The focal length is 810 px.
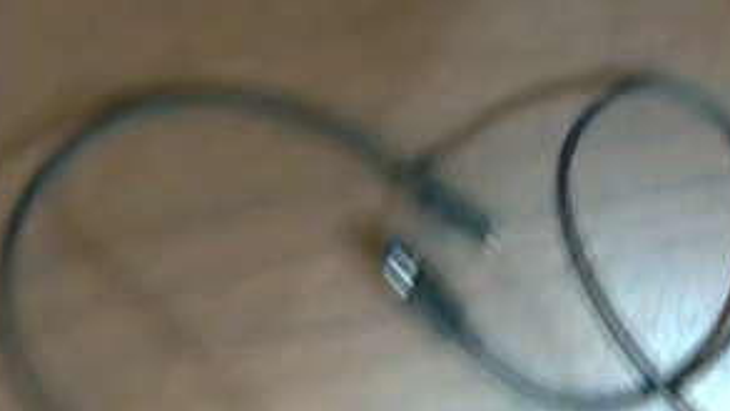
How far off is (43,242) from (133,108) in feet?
0.140

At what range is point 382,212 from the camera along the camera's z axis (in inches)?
9.58

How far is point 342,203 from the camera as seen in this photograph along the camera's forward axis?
0.239 metres

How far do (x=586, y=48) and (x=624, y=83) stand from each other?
0.060 feet

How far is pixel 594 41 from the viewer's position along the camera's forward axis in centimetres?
26.0

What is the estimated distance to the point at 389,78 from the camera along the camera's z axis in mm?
239

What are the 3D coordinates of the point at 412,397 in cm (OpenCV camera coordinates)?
(1.5, 6.1, 25.4)

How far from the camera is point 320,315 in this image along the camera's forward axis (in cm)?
24.1

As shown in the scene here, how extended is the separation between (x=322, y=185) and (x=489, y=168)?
0.177ft

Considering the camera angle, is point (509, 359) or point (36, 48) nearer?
point (36, 48)

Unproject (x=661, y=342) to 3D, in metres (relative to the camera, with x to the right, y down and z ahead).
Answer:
(0.104, 0.048, 0.283)

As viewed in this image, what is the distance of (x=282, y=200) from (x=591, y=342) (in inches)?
4.67

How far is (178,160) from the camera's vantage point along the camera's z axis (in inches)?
8.75

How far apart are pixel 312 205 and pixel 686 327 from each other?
0.477 ft

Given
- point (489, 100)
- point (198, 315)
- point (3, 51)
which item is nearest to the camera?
point (3, 51)

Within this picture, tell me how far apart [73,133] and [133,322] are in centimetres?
5.4

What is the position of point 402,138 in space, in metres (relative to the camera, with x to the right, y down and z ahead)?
(0.011, -0.020, 0.243)

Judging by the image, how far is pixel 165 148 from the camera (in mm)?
221

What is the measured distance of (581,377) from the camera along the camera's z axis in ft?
0.899

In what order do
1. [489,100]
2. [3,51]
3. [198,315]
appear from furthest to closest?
[489,100], [198,315], [3,51]

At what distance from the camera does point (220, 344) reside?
232 mm

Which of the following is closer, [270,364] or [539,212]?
[270,364]

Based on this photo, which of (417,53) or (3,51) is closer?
(3,51)
